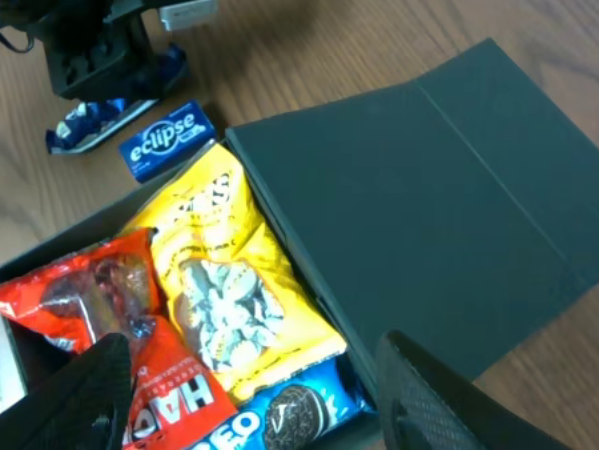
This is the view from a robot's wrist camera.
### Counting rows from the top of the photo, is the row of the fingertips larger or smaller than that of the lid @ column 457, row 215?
The row number is larger for the fingertips.

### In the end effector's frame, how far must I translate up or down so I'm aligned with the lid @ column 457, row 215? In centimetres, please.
In the end effector's frame, the vertical correction needed to align with the lid @ column 457, row 215 is 5.8 cm down.

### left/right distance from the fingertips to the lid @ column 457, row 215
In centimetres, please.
The off-center distance of the lid @ column 457, row 215 from the gripper centerline is 14.4 cm to the right.

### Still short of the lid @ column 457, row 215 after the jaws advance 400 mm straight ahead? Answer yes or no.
No

